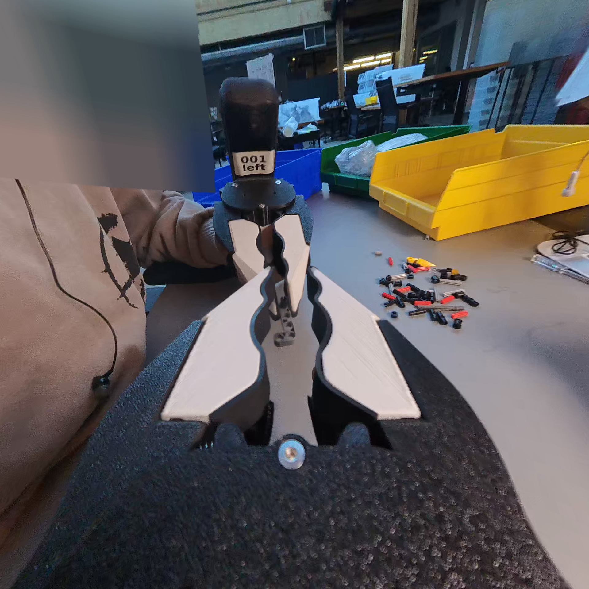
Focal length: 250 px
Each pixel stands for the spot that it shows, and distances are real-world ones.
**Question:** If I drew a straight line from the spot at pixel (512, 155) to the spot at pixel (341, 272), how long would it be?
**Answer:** About 470 millimeters.

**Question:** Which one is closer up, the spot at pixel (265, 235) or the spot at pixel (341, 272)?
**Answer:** The closer one is the spot at pixel (265, 235).

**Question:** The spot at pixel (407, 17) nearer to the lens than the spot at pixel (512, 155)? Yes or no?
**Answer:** no

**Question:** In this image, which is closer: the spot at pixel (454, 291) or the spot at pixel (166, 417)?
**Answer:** That's the spot at pixel (166, 417).

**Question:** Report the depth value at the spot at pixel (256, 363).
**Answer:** It's roughly 76 millimeters from the lens.

